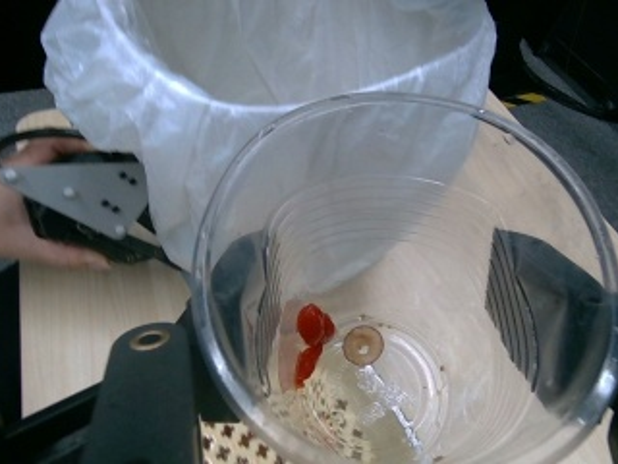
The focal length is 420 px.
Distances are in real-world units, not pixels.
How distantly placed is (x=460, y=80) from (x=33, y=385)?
38.3cm

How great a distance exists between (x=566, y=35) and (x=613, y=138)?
0.43 m

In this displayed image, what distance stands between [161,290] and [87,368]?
0.271 feet

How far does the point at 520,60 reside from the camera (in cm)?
159.3

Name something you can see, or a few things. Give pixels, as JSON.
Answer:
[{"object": "clear plastic cup", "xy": [406, 281]}]

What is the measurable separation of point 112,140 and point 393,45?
20.7cm

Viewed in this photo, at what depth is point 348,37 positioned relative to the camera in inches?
13.84

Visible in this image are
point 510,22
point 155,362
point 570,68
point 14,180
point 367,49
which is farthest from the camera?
point 570,68

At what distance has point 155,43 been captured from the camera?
0.27 meters

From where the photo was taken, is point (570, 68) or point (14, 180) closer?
point (14, 180)

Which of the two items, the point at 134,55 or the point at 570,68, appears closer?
the point at 134,55

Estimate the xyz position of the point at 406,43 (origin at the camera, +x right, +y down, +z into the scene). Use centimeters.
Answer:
(7.0, -13.5, 29.4)

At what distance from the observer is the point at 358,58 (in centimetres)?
35.7

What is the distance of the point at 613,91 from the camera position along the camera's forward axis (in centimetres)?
148.6

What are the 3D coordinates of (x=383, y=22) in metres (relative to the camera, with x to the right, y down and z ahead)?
(0.055, -0.155, 0.306)

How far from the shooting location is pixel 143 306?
387 millimetres

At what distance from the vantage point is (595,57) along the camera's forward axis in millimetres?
1471

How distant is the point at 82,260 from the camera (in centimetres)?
33.0
